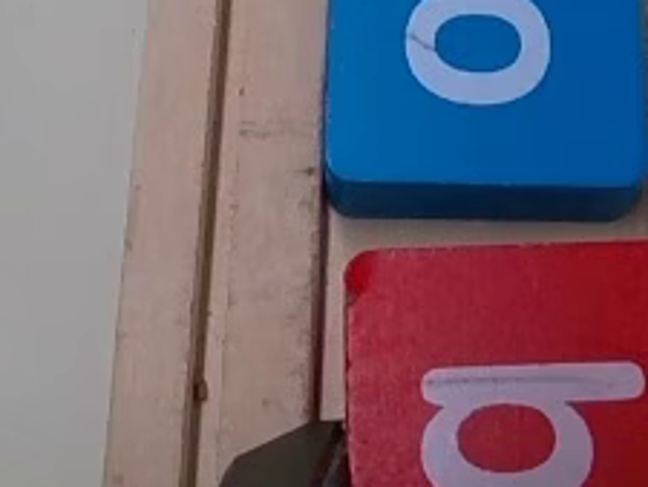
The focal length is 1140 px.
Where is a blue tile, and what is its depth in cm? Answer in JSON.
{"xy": [485, 27], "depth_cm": 10.9}
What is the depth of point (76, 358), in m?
0.122
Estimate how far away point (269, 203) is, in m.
0.112
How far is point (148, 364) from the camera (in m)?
0.108
